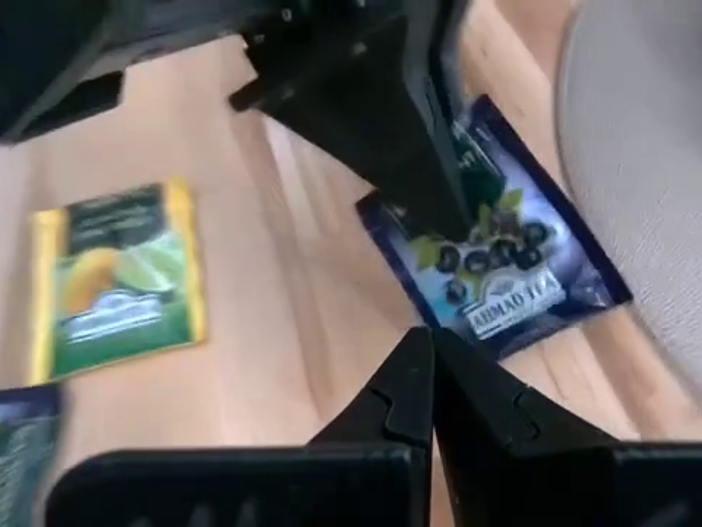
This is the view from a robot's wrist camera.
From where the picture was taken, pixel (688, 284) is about 16.6 cm away.
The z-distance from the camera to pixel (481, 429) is 6.7 cm.
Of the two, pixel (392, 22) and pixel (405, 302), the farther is pixel (405, 302).
